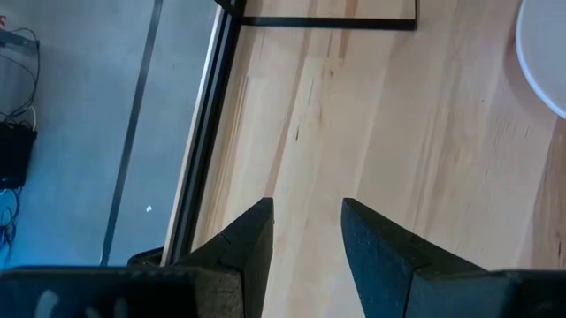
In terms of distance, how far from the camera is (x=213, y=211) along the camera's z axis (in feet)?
1.161

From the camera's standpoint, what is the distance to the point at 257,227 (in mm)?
77

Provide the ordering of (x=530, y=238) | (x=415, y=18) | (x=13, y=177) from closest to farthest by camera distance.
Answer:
(x=530, y=238)
(x=415, y=18)
(x=13, y=177)

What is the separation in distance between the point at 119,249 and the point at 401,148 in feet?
6.197

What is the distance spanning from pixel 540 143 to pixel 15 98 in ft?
10.710

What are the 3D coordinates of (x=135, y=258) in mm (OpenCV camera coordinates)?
(-206, 134, 392)

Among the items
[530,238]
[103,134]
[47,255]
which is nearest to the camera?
[530,238]

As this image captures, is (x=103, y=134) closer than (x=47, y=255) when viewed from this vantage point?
Yes

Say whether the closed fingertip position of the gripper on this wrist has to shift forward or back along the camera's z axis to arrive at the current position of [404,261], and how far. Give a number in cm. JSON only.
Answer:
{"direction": "back", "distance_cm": 4.7}

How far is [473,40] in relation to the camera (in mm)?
247

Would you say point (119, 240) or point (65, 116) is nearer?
point (119, 240)

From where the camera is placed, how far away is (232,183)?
0.345 metres

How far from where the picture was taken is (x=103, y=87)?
73.70 inches

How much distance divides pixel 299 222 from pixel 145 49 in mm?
1811

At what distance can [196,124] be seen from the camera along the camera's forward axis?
13.91 inches

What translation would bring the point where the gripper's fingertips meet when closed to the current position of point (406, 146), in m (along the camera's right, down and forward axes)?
(0.103, -0.033, 0.155)

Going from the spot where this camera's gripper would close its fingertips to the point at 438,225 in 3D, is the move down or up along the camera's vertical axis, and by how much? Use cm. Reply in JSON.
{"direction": "down", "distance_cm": 3.7}

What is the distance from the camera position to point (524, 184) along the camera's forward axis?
225mm

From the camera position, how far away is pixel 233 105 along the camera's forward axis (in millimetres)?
351

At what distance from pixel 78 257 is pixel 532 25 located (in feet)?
7.844

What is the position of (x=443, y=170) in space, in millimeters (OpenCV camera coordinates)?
(139, 8, 250)

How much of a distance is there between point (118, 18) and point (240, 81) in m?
2.018

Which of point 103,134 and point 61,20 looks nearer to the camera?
point 103,134

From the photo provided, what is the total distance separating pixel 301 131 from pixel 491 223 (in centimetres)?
19.1

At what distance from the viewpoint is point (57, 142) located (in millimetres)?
2065

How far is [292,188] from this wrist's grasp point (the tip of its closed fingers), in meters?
0.202

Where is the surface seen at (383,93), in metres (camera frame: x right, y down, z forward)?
(0.095, -0.066, 0.277)
